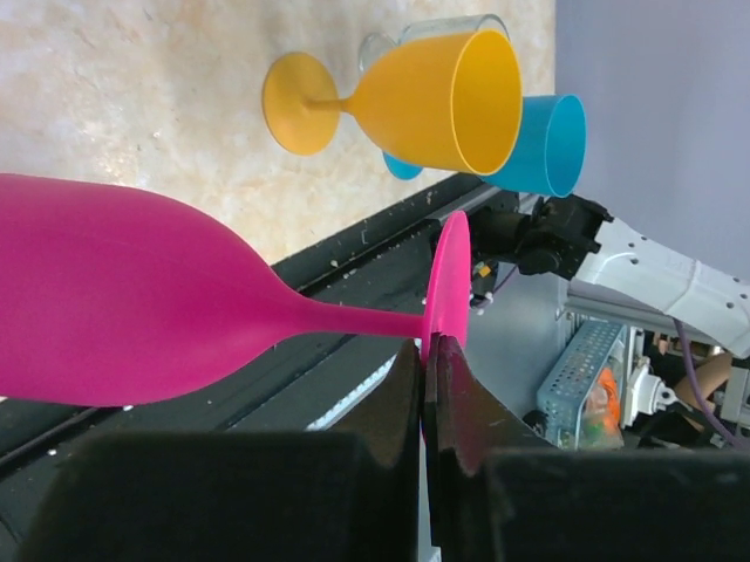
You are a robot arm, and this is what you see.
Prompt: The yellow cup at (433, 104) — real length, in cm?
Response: 10.7 cm

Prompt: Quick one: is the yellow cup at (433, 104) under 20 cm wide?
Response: yes

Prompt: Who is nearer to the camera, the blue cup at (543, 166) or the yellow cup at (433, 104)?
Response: the yellow cup

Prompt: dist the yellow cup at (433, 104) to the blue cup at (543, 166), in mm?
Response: 136 mm

